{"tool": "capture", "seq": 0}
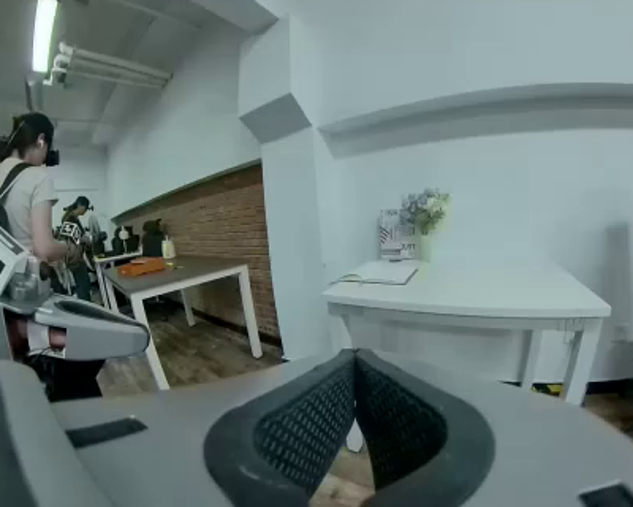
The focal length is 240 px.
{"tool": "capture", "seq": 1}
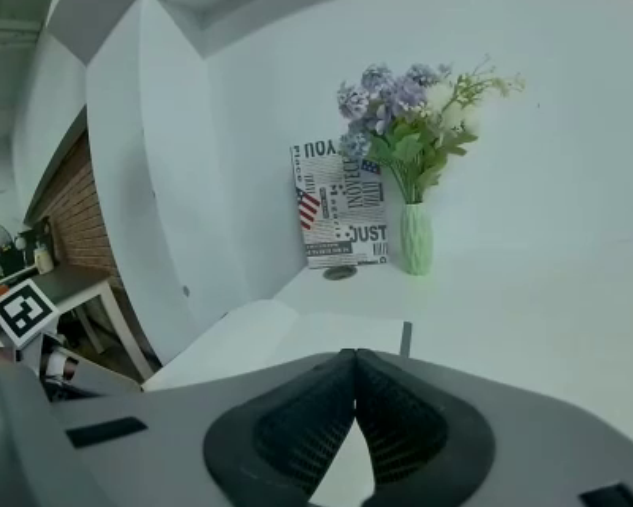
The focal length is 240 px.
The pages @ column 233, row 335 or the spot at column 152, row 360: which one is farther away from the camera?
spot at column 152, row 360

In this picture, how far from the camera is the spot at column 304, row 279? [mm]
474

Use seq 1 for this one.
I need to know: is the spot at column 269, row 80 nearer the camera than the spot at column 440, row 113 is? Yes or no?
no

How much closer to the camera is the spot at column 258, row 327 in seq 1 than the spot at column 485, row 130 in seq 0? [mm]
503

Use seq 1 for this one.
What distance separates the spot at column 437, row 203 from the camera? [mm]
419

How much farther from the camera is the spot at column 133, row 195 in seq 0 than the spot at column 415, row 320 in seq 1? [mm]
2978

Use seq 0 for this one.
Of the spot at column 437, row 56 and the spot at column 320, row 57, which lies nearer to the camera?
spot at column 437, row 56

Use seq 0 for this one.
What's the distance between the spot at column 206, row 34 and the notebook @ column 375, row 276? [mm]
2800

